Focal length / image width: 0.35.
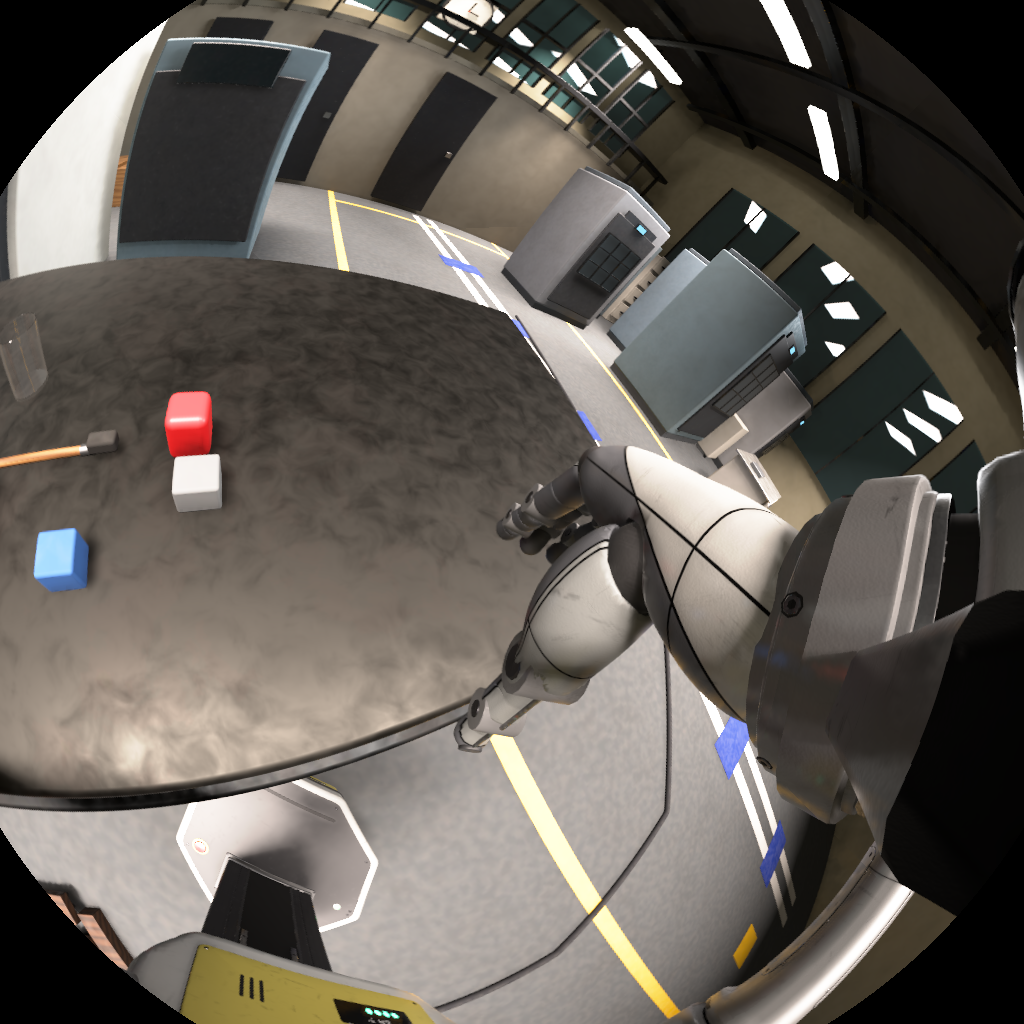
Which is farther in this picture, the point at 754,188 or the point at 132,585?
the point at 754,188

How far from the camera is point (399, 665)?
0.462m

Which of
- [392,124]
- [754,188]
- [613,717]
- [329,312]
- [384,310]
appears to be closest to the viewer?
[329,312]

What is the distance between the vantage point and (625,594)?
82 mm

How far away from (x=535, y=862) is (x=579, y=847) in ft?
0.806

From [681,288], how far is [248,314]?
6403 millimetres

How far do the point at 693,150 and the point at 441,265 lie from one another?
25.941 ft

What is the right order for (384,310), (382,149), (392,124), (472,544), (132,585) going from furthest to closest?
(382,149) > (392,124) > (384,310) > (472,544) > (132,585)

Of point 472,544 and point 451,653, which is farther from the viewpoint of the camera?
point 472,544

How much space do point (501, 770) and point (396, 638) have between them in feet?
3.674

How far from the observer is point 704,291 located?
356.0 cm

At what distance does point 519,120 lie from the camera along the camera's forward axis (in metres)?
3.645

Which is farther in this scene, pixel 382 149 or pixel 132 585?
pixel 382 149

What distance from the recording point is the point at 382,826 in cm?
84.7

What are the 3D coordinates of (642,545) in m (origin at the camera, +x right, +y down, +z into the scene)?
(0.031, 0.008, 0.081)

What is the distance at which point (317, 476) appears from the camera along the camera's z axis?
0.542 metres

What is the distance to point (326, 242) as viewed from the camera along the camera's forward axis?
8.754 feet

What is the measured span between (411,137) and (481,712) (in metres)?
7.030

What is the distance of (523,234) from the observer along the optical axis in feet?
20.078

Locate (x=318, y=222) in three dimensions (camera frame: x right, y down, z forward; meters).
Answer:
(-2.273, -3.400, 2.862)

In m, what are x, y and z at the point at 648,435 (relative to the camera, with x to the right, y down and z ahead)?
(1.657, -0.928, 4.124)

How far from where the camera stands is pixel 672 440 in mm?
4650

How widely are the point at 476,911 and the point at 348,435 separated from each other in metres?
1.659
